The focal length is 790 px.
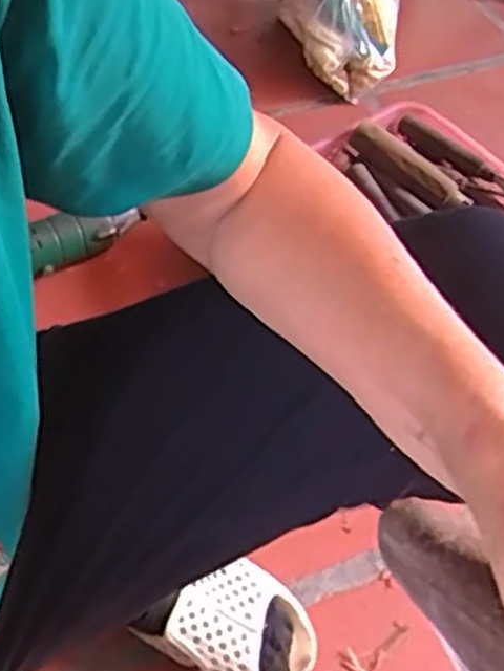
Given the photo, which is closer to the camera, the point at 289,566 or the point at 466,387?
the point at 466,387

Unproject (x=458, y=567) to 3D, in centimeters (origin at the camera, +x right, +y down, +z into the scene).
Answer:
(6.7, 7.5, 28.7)

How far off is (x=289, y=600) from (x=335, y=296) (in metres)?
0.394

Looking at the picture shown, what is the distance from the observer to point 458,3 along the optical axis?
1.089 m

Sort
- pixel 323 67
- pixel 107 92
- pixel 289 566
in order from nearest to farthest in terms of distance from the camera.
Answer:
pixel 107 92, pixel 289 566, pixel 323 67

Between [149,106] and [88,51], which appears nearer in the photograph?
[88,51]

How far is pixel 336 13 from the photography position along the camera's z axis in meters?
0.896

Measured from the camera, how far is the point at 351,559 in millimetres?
697

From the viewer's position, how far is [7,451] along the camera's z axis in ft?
1.108

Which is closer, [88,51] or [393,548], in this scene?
[88,51]

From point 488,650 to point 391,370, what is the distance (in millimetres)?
89

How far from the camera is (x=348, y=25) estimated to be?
907 millimetres

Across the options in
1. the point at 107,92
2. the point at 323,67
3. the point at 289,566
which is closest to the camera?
the point at 107,92

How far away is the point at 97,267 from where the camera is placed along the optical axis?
2.645 ft

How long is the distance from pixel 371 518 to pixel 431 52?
705mm

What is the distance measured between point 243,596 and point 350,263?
0.383 m

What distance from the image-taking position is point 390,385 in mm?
297

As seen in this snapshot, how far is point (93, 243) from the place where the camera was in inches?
30.63

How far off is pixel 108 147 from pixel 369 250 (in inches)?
4.41

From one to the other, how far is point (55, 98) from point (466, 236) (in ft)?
0.724

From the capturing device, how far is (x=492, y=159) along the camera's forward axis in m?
0.821

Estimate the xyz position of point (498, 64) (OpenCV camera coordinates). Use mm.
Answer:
(321, -357, 1037)

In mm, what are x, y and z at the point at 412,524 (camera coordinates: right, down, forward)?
(58, 69, 318)
